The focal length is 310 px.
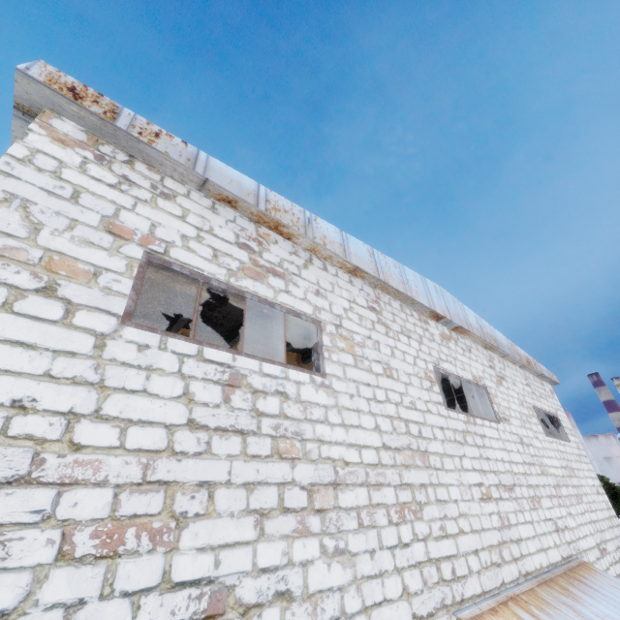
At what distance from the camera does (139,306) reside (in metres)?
7.59

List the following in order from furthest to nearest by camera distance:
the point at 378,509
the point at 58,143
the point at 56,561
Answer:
1. the point at 378,509
2. the point at 58,143
3. the point at 56,561

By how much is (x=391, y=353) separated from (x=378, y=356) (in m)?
0.53

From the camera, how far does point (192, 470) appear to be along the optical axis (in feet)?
9.87

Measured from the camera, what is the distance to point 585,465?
11.8m

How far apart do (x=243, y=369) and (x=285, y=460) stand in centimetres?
120

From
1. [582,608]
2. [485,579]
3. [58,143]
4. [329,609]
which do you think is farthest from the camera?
[582,608]

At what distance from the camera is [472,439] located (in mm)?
6957

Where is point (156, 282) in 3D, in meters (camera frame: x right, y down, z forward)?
(-3.41, -0.61, 6.88)

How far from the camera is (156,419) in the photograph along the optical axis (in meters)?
3.01

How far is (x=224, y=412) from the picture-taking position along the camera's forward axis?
3490mm

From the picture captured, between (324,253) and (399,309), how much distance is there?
103 inches

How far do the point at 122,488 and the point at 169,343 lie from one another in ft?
4.62

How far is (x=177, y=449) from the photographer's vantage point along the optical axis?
9.87ft

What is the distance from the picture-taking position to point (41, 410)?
8.20ft

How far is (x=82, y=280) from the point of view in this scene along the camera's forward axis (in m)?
3.16

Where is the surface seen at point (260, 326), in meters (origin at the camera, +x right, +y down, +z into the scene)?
(-1.48, 0.50, 9.18)

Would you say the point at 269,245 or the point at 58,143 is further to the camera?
the point at 269,245

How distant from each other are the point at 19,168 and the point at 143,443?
315 cm

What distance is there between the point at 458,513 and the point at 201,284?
5750mm

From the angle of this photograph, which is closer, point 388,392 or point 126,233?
point 126,233

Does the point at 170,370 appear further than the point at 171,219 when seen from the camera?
No

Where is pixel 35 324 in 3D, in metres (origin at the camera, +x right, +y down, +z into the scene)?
(-2.42, 0.12, 2.74)
